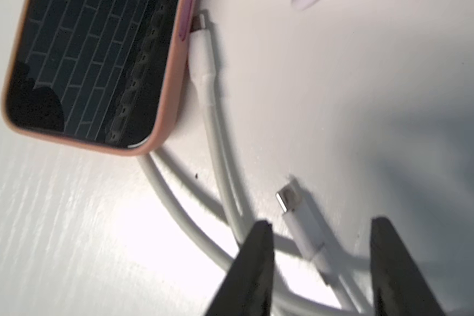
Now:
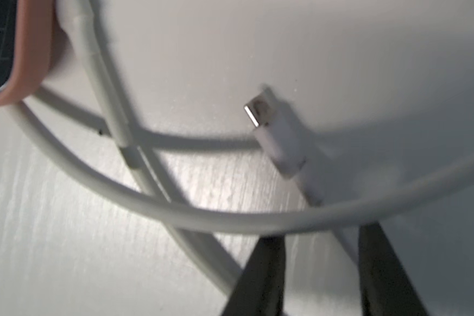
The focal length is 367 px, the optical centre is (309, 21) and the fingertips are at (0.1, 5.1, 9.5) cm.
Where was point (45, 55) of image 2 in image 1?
[174, 114]
